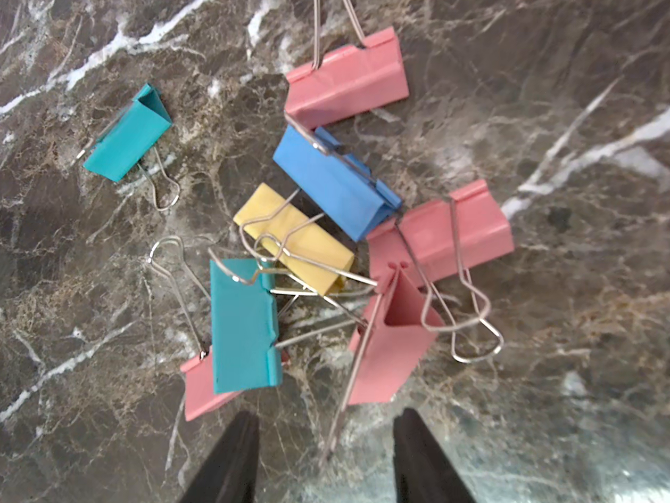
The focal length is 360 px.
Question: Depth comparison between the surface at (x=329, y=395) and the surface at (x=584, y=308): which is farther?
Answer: the surface at (x=329, y=395)

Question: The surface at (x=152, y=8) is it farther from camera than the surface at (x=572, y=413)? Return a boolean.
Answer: true

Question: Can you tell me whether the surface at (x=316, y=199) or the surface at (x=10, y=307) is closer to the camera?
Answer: the surface at (x=316, y=199)

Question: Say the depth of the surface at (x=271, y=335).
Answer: 15.9 cm

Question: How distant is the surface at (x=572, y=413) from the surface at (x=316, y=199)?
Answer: 11.9 cm

